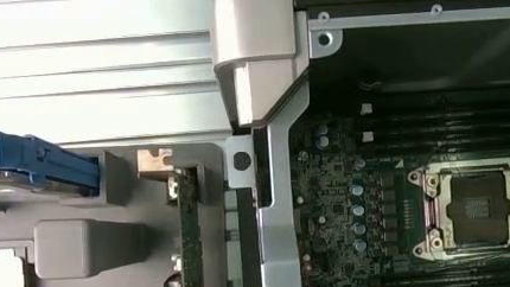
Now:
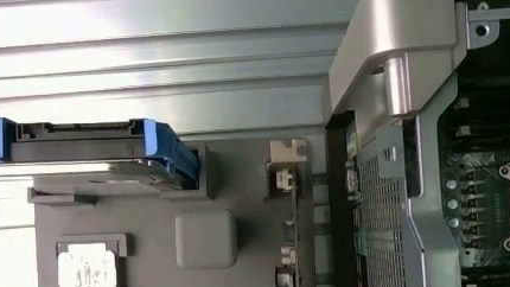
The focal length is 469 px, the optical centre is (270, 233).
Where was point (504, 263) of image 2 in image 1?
[414, 270]
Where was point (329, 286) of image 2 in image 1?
out of view
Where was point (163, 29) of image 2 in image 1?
[75, 35]
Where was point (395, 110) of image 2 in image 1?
[241, 120]
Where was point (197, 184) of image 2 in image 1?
[99, 191]
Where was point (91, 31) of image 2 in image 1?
[4, 37]
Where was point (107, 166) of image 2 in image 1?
out of view
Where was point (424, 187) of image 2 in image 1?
[275, 198]
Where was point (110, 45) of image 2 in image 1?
[23, 52]
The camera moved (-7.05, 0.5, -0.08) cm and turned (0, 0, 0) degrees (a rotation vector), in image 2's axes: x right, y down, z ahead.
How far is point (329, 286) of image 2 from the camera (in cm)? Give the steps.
Same point in image 1: out of view, so can't triangulate
Depth by eye ~ 37.3 cm
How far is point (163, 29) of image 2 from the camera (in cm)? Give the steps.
Same point in image 1: (75, 35)
Lens distortion: small
Without the rotation = (75, 35) rotated by (0, 0, 0) degrees = (75, 35)
Shift in x = 75 - 163 = -88 px
Pixels from centre = 75 - 270 = -195 px
Depth = (focal length * move right - pixels from centre * move ahead) / shift = (469 * (-7.05) - (-195) * (-0.08)) / (-88) = (-3306.45 - 15.6) / (-88) = -3322.05 / (-88) = 37.8 cm
